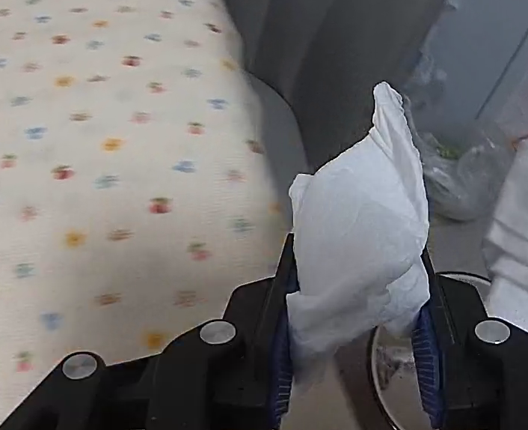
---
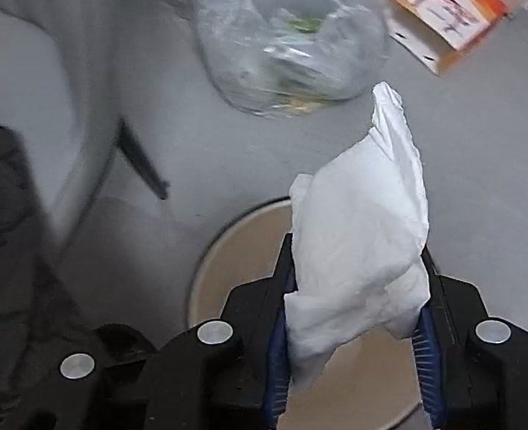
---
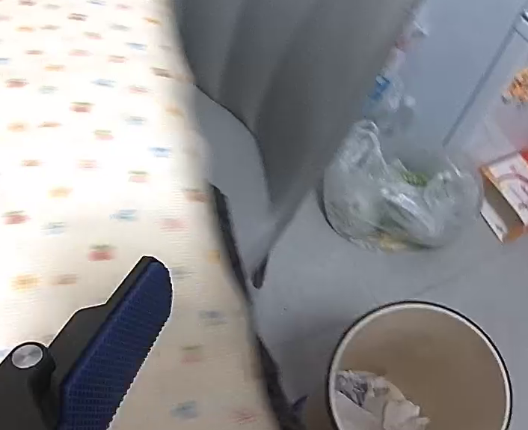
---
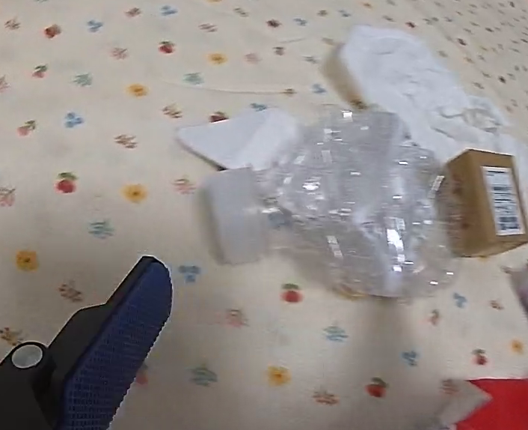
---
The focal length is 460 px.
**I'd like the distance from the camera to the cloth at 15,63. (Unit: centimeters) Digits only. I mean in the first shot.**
21.1

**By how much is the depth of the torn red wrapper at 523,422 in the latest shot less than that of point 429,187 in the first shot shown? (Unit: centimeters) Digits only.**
79.5

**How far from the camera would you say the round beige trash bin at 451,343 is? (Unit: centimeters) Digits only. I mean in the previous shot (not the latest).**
58.6

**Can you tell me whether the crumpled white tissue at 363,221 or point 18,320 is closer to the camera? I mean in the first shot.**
crumpled white tissue at 363,221

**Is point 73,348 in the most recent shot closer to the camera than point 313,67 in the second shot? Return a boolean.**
True

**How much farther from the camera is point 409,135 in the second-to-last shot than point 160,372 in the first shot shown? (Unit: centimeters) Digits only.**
109.2

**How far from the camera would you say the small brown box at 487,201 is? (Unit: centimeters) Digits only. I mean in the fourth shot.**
18.7

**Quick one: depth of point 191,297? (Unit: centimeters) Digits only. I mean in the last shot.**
15.2

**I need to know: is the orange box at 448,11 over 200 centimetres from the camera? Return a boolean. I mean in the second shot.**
False

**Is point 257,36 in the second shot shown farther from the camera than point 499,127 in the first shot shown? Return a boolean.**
False

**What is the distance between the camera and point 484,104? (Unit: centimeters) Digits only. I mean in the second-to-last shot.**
93.2

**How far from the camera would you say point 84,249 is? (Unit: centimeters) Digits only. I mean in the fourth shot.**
14.6

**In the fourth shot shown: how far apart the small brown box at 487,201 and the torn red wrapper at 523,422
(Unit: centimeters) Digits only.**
10.3

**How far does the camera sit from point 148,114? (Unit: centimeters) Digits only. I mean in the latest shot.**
18.3

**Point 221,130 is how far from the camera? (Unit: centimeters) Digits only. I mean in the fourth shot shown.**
19.2

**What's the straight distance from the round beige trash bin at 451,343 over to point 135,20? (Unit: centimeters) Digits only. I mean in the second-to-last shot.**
55.4

